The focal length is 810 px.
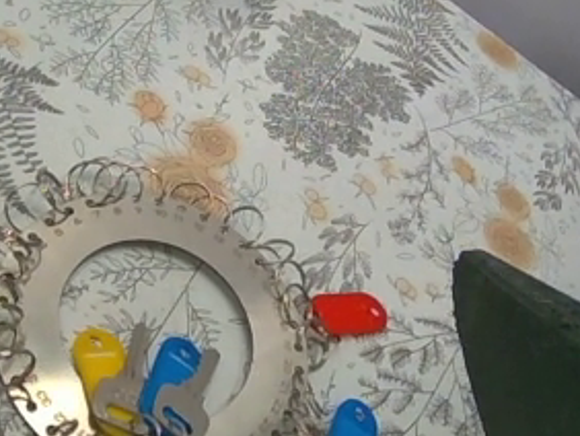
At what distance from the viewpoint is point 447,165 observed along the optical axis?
53.1 centimetres

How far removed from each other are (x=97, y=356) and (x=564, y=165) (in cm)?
41.1

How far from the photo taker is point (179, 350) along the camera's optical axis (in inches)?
13.49

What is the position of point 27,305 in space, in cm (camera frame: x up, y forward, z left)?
(-3.5, 31.8, 10.5)

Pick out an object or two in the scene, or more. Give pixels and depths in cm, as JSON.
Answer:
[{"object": "blue key", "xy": [173, 377], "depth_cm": 33.1}, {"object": "yellow key", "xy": [95, 360], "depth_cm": 31.8}, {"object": "red key", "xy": [348, 313], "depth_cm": 40.2}]

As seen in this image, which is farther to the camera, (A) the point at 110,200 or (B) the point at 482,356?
(A) the point at 110,200

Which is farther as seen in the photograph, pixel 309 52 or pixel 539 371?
pixel 309 52

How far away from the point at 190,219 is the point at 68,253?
0.211ft

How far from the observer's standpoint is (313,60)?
525mm

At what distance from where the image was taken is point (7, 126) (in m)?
0.37

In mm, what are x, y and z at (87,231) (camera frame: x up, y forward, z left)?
(-6, 351, 89)

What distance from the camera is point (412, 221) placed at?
47.9 centimetres

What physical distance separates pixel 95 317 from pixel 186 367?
1.69 inches

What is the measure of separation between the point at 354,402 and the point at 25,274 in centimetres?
15.5

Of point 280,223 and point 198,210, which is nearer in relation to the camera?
point 198,210

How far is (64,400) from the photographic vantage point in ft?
0.99

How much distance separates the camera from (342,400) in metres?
0.38

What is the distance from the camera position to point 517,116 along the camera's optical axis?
62.0 centimetres
